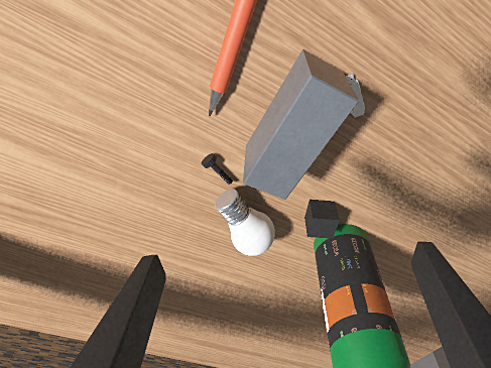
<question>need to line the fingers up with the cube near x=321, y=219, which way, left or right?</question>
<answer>Right</answer>
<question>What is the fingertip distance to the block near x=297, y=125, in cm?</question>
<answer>11.9 cm</answer>
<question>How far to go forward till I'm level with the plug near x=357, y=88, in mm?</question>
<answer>170 mm</answer>
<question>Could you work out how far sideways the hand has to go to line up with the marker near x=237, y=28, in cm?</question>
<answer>3.0 cm left</answer>
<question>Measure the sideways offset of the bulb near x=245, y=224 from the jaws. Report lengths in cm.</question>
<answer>3.6 cm left</answer>
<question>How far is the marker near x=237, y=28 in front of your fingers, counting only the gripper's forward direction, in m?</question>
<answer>0.161 m</answer>
